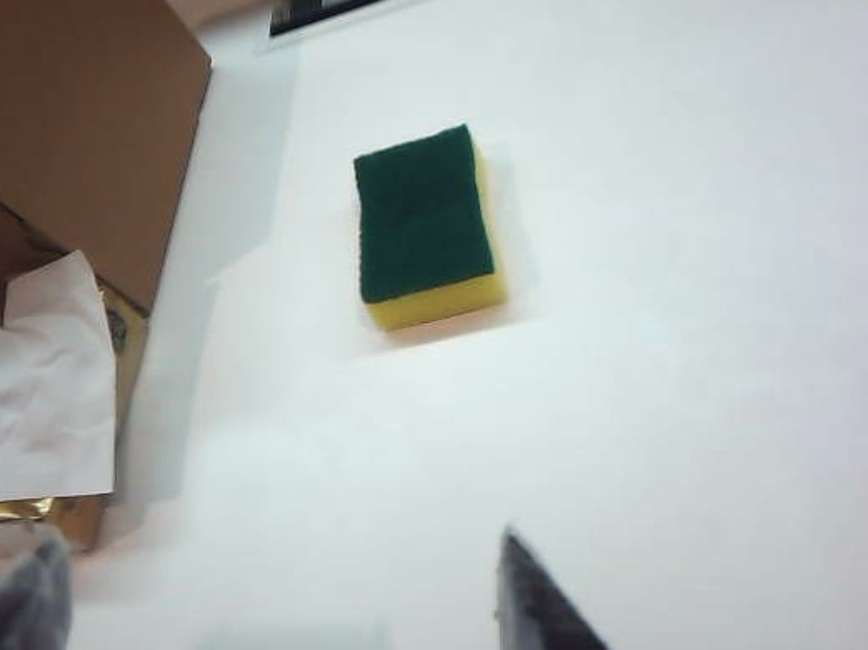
- If the photo were rotated 180 degrees, which side would the box seen at (x=12, y=132) end up on, left or right?
- right
- Gust hitting the box seen at (x=12, y=132) on its centre-facing side: would it move left or right in the photo?
- left
